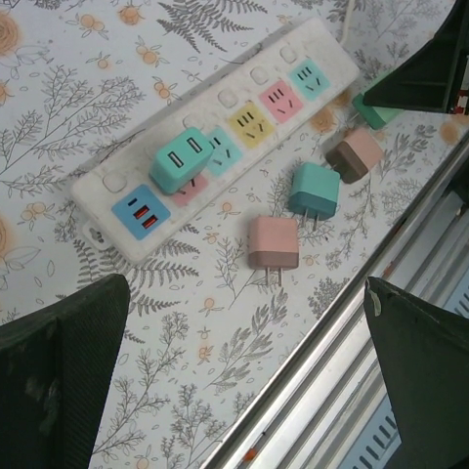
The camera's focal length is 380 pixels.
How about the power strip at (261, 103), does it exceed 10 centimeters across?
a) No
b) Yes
a)
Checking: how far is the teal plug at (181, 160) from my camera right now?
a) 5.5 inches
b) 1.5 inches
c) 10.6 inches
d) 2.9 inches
c)
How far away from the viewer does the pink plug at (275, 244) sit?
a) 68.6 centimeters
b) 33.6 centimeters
b)
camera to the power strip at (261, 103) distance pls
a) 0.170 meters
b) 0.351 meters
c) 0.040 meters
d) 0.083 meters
b)
